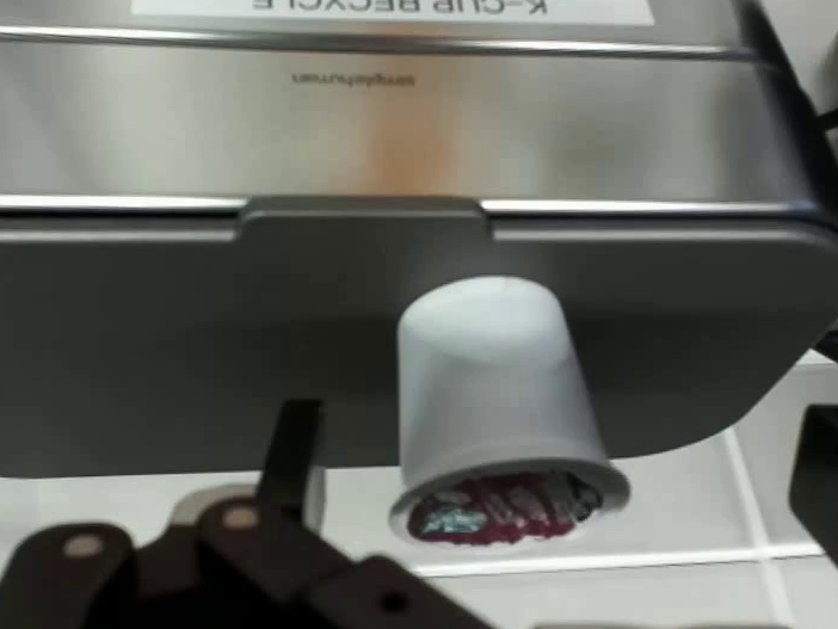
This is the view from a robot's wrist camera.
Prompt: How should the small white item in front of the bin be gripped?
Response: Gently by its sides, without crushing it

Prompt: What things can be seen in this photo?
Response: A labelled metal bin, a white coffee pod with a dark red and silver lid, a pale tiled surface, and dark gripper parts.

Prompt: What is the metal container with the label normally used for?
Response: Collecting used items for recycling

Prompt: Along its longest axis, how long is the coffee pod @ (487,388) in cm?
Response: 5.7 cm.

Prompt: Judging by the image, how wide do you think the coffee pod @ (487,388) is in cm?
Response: 3.9 cm.

